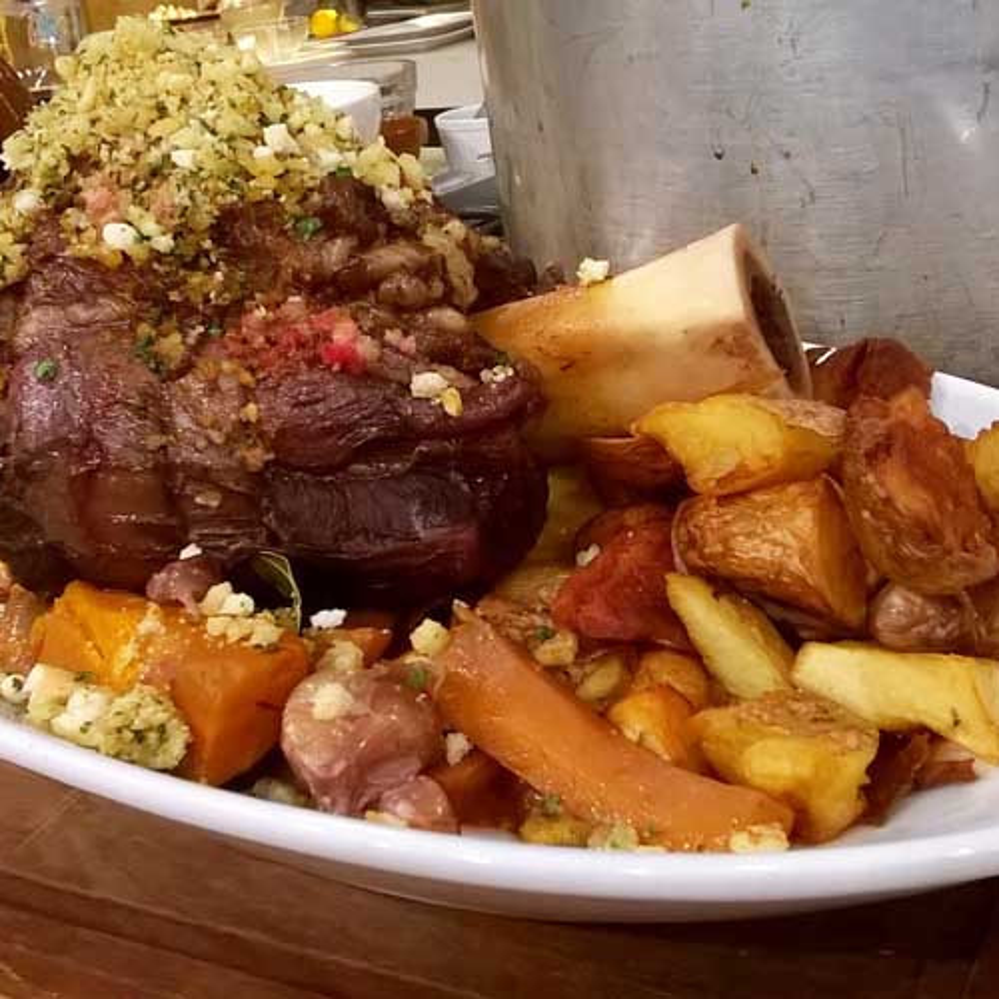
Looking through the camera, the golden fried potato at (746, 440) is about 51.3 centimeters away.
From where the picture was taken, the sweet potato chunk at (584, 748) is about 48.3 centimeters away.
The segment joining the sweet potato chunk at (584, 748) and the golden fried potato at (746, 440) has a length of 8.7 centimeters.
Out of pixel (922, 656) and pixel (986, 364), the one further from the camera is pixel (986, 364).
